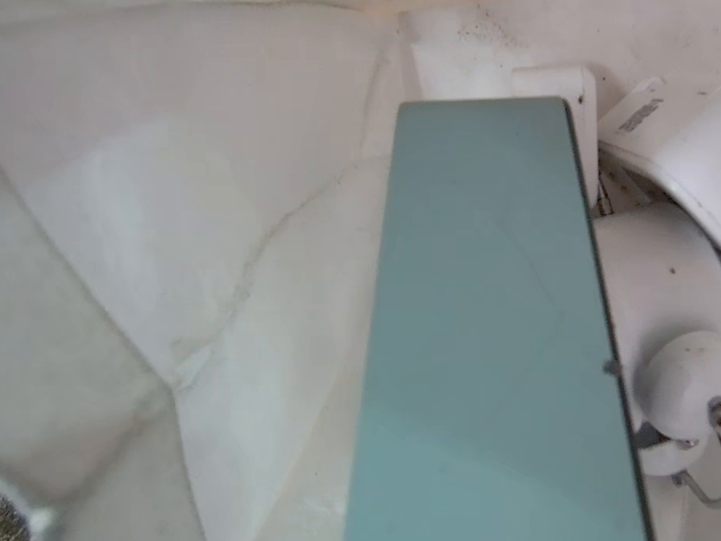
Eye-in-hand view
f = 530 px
The depth at the white twin-bell clock at x=664, y=313 is 14.5 centimetres.
The depth at the spot at x=681, y=249 is 15.0 centimetres.
The depth at the spot at x=698, y=189 is 14.1 centimetres.
